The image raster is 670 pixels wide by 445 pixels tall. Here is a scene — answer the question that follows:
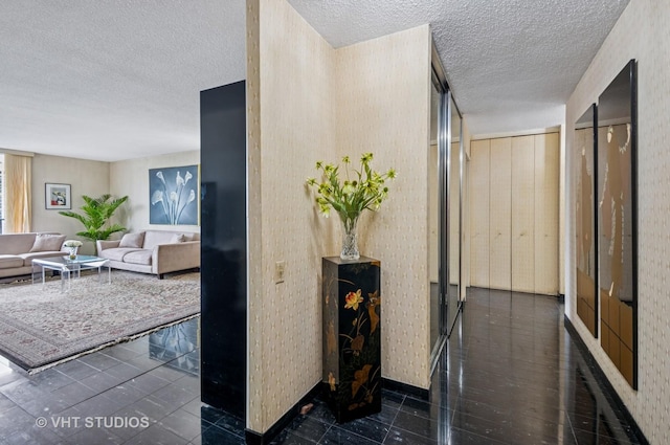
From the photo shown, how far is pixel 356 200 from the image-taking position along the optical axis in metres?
2.18

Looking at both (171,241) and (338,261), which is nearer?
(338,261)

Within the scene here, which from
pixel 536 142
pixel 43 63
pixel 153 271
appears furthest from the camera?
pixel 153 271

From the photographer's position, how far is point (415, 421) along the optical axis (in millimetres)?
2049

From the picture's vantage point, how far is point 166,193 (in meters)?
7.77

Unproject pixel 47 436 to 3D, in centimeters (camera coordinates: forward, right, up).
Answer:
(190, -167, -124)

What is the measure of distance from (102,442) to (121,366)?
102cm

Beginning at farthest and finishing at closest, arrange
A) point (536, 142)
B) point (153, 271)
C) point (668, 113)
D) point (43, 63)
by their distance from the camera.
point (153, 271) > point (536, 142) > point (43, 63) > point (668, 113)

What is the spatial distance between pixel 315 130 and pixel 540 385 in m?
2.50

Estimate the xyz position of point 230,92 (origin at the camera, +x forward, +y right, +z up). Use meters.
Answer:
(2.08, -0.66, 0.82)

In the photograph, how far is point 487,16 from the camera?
7.23ft

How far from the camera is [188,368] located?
2.76 m

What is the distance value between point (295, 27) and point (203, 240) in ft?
4.88

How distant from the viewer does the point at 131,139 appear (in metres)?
6.22

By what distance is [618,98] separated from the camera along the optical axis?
2229 millimetres

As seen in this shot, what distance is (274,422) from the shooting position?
1.91 m

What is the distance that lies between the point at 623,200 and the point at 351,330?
1952mm

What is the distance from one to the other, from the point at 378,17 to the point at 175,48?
5.62ft

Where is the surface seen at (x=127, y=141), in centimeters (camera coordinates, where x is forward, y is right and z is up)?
(639, -405, 157)

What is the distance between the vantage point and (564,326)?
3709mm

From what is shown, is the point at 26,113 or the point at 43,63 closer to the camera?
the point at 43,63

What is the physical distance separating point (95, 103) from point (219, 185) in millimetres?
3255
